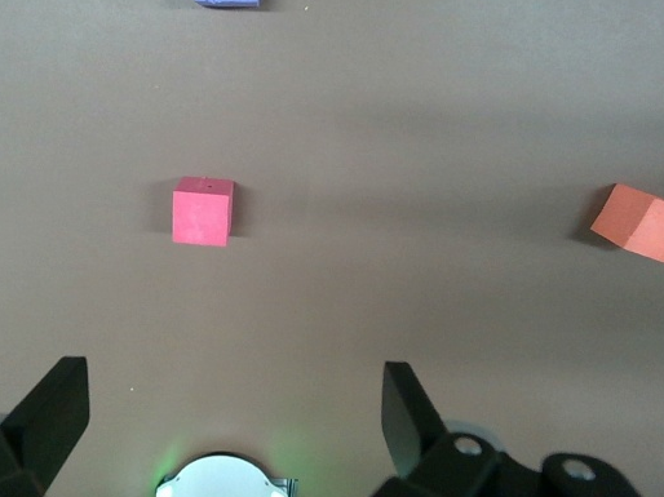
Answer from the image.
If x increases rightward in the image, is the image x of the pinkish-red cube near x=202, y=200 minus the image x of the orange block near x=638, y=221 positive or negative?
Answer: negative
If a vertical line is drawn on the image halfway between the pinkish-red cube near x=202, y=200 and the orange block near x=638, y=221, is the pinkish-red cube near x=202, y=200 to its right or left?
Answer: left
